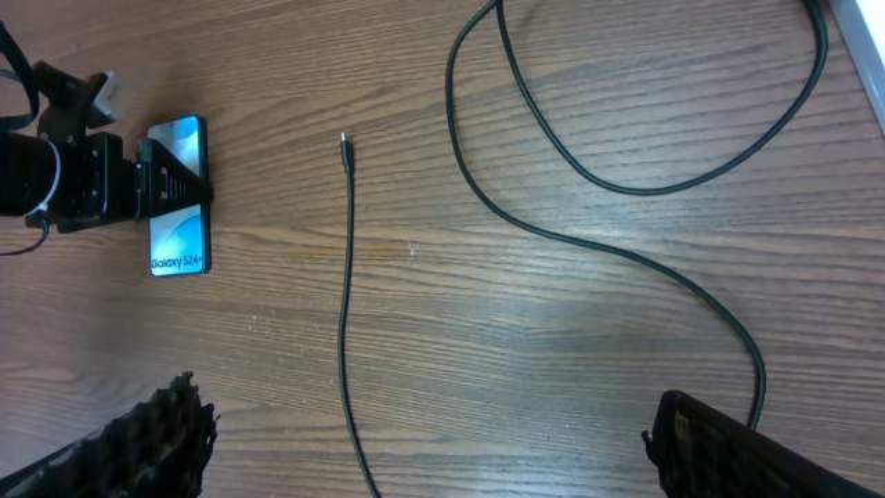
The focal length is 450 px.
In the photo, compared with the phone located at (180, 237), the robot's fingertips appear lower.
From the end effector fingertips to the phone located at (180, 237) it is 16.9 inches.
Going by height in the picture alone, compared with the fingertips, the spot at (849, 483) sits lower.
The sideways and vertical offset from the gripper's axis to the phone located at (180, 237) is 10.1 inches to the left and 4.0 inches down.
